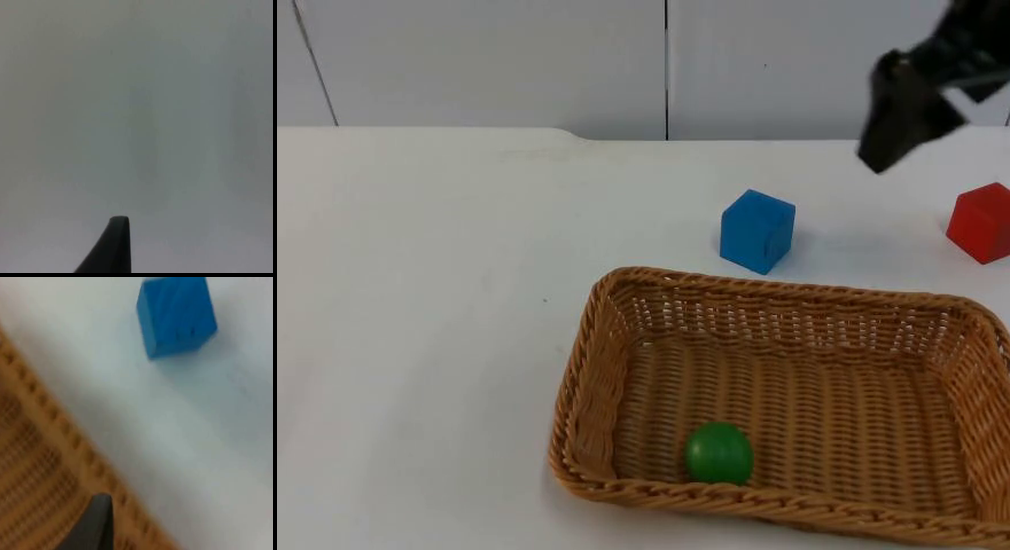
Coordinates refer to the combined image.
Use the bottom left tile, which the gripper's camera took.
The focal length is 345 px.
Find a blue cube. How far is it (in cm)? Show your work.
Location: (176, 314)
Opposite edges: (139, 321), (212, 305)
Size in pixels = √((212 - 139)² + (321 - 305)²) = 75 px
Real size ≈ 6.3 cm
Depth = focal length × real size / size in pixels = 345 × 6.3 / 75 = 29.0 cm
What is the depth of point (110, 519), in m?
0.10
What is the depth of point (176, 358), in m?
0.32
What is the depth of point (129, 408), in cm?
31.1
